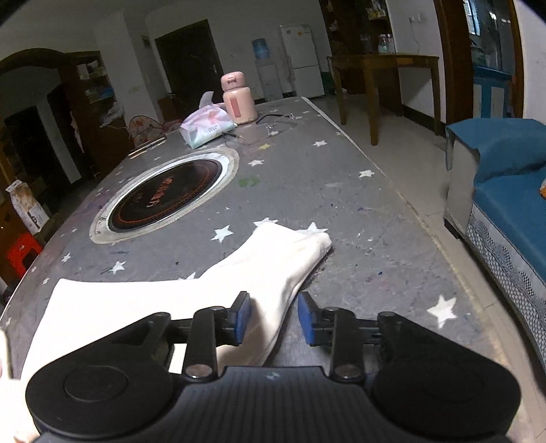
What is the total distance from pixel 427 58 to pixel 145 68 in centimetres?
395.6

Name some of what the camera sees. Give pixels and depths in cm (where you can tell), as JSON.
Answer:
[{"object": "tissue pack", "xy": [206, 125], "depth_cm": 55.5}, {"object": "blue sofa", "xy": [508, 190]}, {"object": "pink bottle", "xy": [237, 98], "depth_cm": 59.1}]

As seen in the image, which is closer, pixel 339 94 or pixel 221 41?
pixel 339 94

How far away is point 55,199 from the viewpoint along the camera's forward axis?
10.862ft

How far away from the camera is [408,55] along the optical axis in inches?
55.46

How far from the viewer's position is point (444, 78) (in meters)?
1.447

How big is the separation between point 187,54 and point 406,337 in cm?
504.4

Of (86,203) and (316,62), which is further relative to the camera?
(316,62)

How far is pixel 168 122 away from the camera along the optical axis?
11.671ft

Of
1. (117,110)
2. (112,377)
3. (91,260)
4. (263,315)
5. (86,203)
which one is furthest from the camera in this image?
(117,110)

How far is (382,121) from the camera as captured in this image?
2348 mm

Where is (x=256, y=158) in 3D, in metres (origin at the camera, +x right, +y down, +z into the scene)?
(-0.028, -0.131, 0.412)

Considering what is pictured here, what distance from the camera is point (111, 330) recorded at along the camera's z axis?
0.184m

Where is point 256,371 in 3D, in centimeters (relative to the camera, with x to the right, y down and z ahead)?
(-0.4, 3.4, 5.7)

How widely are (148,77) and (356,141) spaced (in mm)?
3481

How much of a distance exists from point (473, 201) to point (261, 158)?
835 millimetres

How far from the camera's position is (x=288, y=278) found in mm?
169

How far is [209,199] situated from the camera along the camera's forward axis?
338mm
